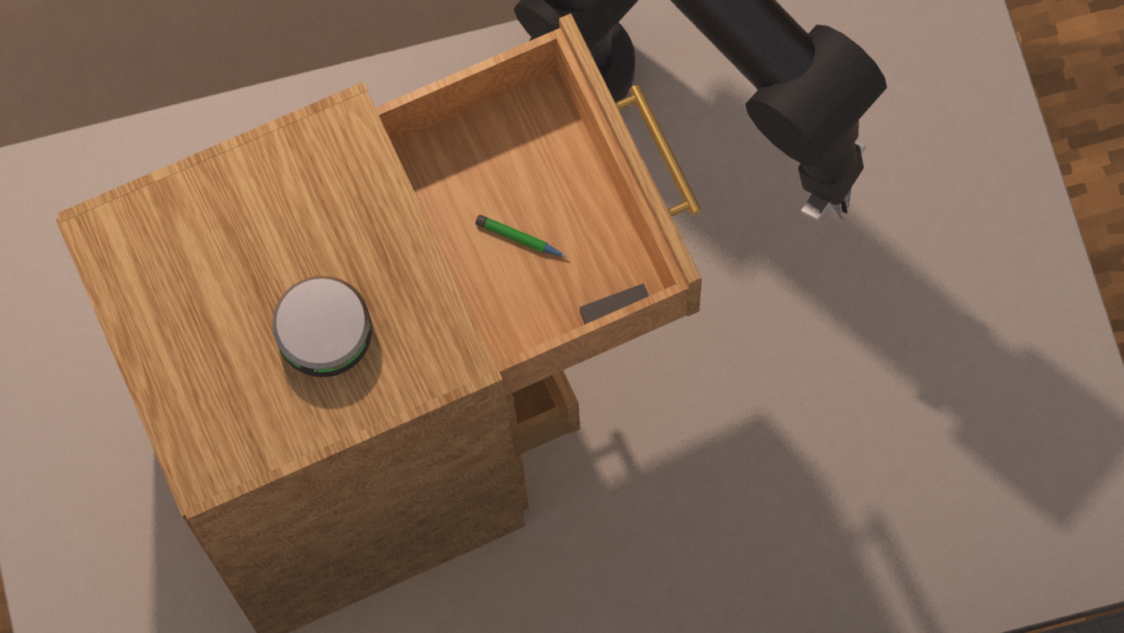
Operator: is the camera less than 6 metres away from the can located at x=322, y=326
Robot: yes
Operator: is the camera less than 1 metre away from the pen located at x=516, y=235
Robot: no
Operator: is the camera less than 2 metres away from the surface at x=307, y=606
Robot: no
